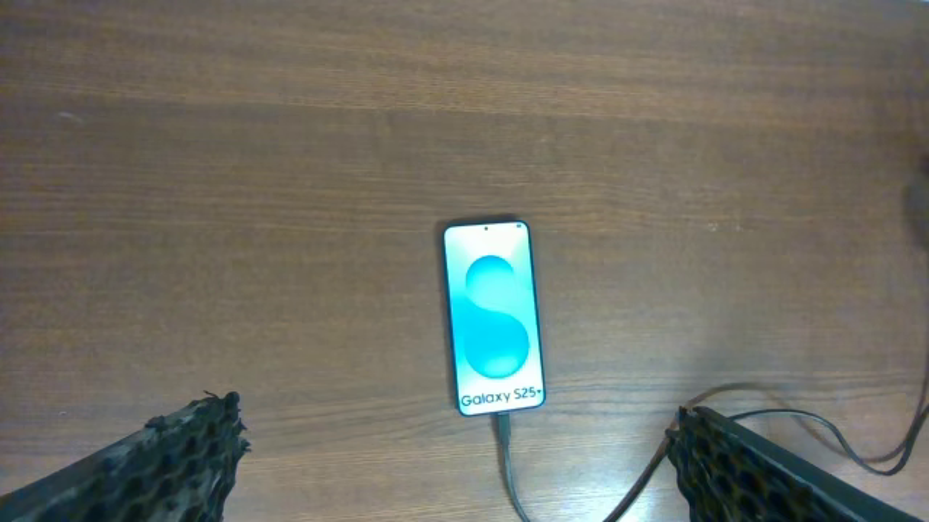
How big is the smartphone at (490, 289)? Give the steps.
Physical span ≈ 15.7 cm
Endpoints: (484, 223), (502, 411)
Span in pixels = √((502 - 484)² + (411 - 223)²) = 189 px
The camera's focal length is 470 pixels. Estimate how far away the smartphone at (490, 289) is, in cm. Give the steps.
Depth = focal length × physical span / span in pixels = 470 × 15.7 / 189 = 39.0 cm
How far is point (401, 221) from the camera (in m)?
0.395
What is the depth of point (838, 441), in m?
0.455
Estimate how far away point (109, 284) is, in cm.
35.2
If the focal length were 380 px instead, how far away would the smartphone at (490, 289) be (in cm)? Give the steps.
Depth = focal length × physical span / span in pixels = 380 × 15.7 / 189 = 31.6 cm
